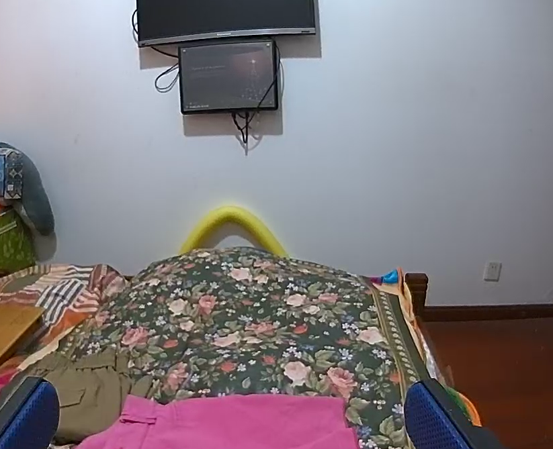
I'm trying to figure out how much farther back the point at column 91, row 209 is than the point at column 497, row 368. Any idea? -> 30 cm
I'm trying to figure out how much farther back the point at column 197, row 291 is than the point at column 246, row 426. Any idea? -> 41 cm
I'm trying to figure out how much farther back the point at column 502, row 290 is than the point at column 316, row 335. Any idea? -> 114 cm
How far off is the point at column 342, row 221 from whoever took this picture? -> 179 cm
